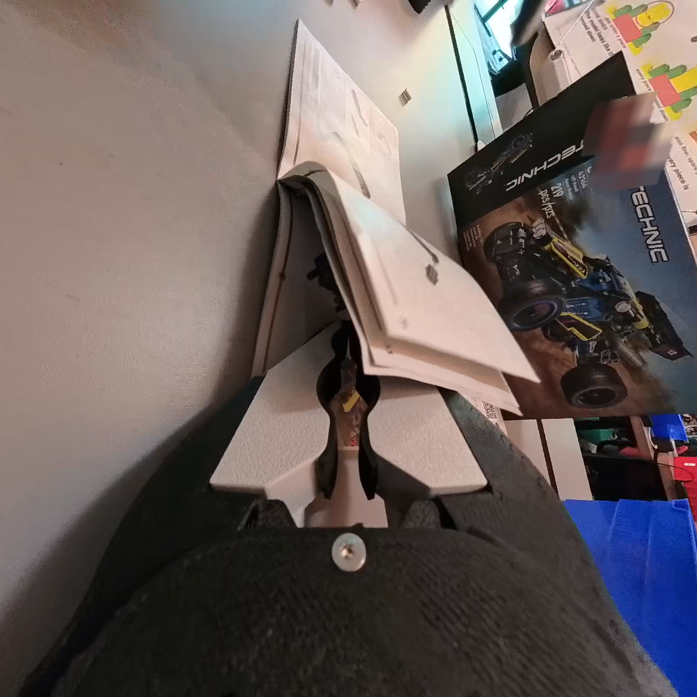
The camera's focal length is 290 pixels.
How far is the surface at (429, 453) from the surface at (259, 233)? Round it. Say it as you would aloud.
Five inches

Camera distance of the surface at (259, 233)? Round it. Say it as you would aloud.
Five inches

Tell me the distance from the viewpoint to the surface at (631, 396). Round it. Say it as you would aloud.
Eight inches

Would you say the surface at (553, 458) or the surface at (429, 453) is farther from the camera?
The surface at (553, 458)

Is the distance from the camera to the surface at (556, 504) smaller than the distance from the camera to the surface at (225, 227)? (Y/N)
Y

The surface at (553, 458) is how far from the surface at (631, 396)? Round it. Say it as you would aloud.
Seven inches

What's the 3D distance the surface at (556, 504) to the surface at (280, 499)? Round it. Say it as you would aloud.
Two inches

